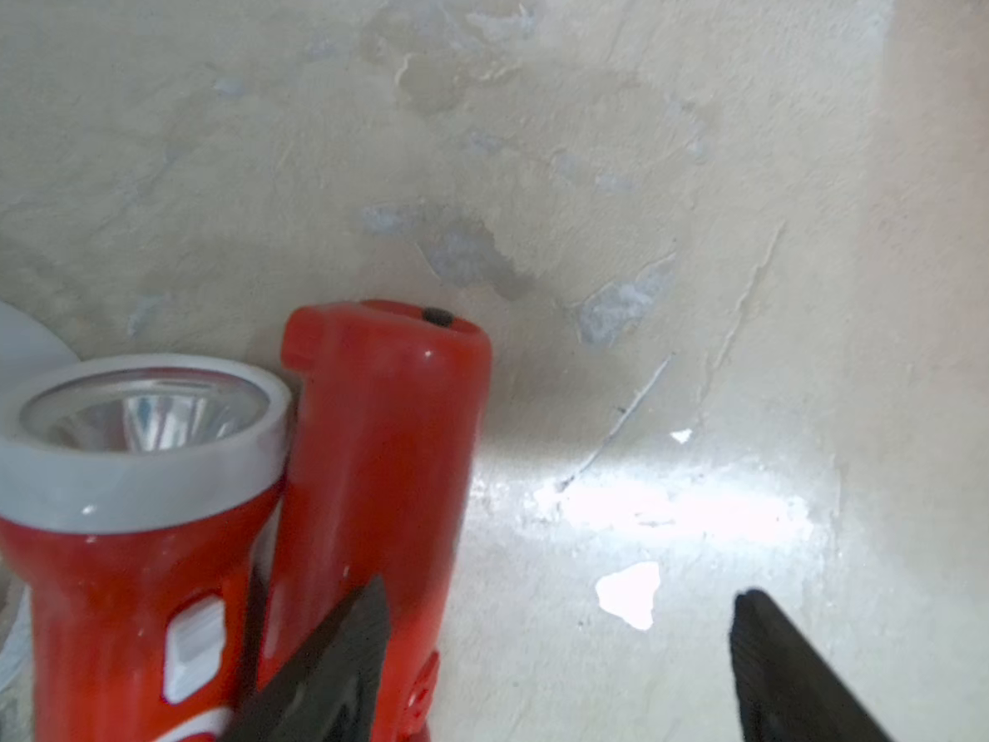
Operator: How far off are the gripper fingertips from the red flashlight at column 392, row 364? [centimetres] Reply in plain English.
Robot: That's about 5.2 cm.
